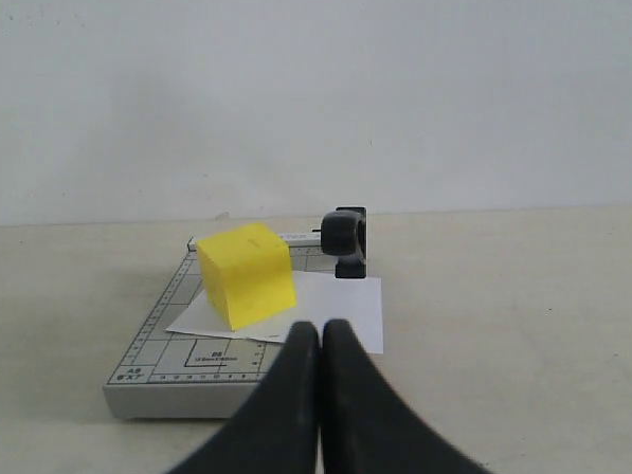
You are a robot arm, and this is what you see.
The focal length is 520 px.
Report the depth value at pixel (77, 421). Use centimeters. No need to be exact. 42 cm.
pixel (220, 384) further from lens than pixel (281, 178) Nope.
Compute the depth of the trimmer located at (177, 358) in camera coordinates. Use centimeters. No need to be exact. 41 cm.
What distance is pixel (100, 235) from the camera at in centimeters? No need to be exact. 74 cm.
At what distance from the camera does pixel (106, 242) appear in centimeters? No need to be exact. 71 cm.
